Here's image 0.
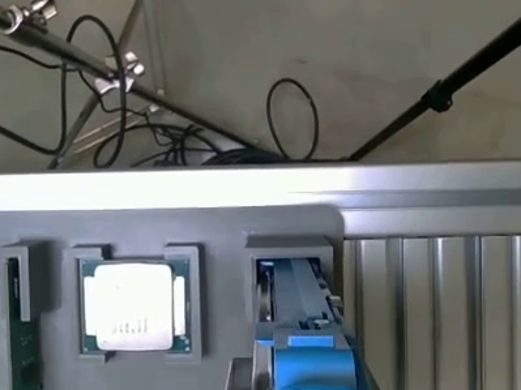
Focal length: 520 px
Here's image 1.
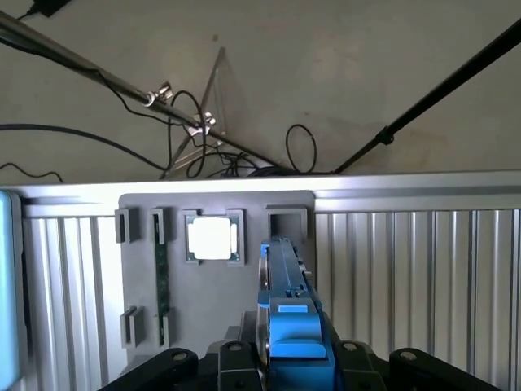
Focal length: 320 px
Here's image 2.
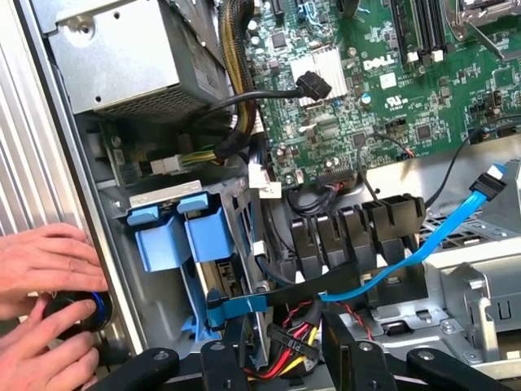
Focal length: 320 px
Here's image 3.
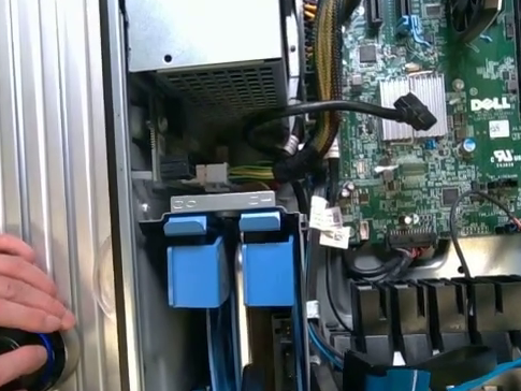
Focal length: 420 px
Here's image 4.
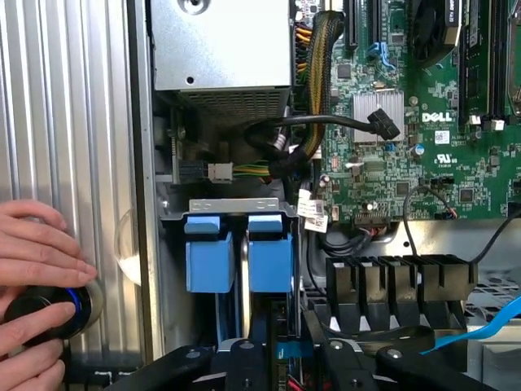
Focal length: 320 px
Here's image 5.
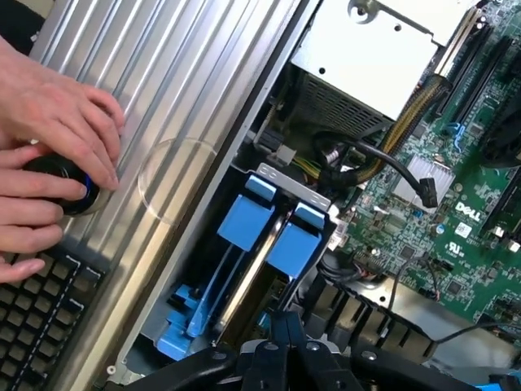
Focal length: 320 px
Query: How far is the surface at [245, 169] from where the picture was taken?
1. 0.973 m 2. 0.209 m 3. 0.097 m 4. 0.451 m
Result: 2
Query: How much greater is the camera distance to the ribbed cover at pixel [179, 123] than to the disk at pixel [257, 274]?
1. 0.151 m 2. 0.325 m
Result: 1
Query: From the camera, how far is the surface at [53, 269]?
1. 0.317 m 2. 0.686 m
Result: 1
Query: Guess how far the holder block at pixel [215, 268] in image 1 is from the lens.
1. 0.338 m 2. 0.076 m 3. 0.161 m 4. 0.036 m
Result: 1
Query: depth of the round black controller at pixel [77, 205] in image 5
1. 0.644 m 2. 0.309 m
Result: 2
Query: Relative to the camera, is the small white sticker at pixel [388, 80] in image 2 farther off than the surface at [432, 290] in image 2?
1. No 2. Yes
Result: 2
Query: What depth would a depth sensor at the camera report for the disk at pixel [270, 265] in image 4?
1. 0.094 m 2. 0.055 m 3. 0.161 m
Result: 3
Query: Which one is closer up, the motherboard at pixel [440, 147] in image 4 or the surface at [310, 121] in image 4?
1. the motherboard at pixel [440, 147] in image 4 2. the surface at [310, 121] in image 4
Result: 2
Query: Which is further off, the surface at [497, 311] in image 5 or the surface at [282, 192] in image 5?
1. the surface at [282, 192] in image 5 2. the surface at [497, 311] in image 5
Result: 2
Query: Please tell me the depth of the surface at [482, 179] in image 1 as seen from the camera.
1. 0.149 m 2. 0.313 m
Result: 2
